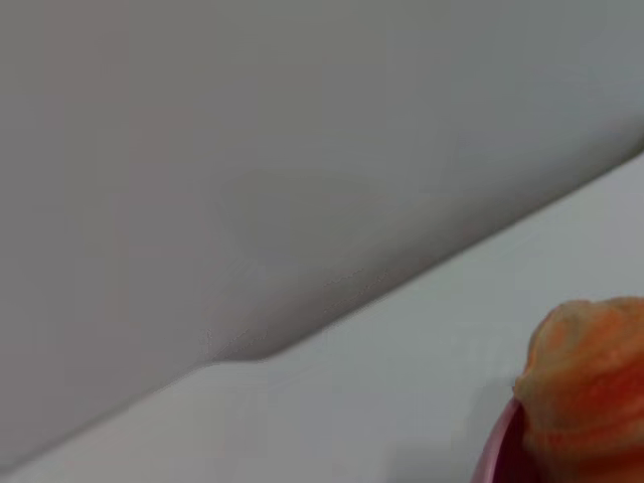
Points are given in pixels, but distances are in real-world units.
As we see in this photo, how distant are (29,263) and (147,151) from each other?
3.37 inches

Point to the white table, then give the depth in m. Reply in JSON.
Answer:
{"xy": [332, 393], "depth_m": 0.395}

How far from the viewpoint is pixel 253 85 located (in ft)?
1.007

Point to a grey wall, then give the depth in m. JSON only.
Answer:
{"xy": [252, 152], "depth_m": 0.332}

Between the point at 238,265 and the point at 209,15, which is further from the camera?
the point at 238,265

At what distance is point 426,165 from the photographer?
1.295ft

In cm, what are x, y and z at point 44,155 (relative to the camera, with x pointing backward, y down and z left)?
(-28.6, -4.1, 12.5)

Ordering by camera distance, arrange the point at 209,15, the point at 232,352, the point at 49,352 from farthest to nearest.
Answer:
the point at 232,352
the point at 49,352
the point at 209,15

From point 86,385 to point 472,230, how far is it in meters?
0.288

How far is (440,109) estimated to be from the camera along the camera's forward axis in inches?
14.57

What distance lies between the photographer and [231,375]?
1.403ft

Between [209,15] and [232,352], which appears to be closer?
[209,15]

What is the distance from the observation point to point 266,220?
1.203ft

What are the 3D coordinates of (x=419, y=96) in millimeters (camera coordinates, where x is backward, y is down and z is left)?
(-357, -86, -60)

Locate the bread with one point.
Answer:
(590,387)

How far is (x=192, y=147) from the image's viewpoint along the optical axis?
0.315 meters

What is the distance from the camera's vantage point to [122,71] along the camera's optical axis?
27.5 cm

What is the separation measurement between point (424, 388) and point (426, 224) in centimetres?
11.6

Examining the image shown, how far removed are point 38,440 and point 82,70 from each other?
0.842 feet

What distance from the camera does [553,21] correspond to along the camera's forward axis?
36.5 centimetres
